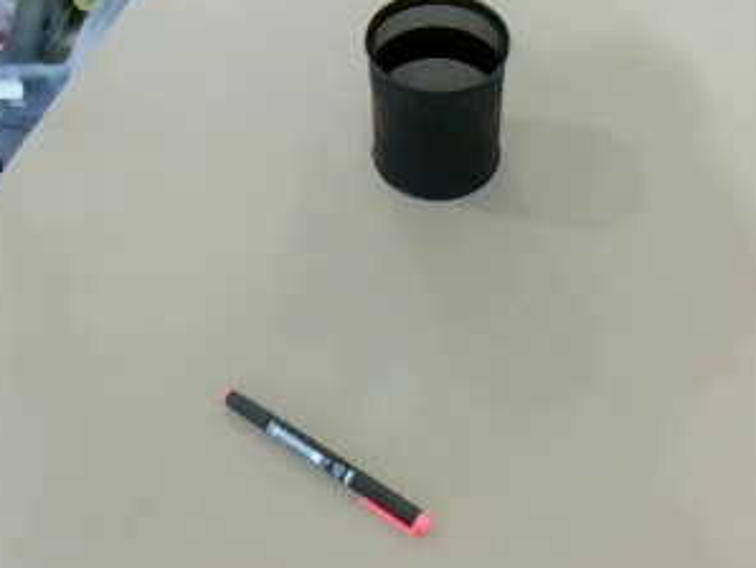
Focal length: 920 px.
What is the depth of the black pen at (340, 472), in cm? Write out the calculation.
Physical span ≈ 13.5 cm
Edge pixels: (225, 396), (428, 531)
Span in the image = √((428 - 225)² + (531 - 396)²) = 244 px
Depth = focal length × physical span / span in the image = 920 × 13.5 / 244 = 50.9 cm
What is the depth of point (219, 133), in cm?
60.8
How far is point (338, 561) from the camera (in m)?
0.475
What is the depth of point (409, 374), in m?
0.515
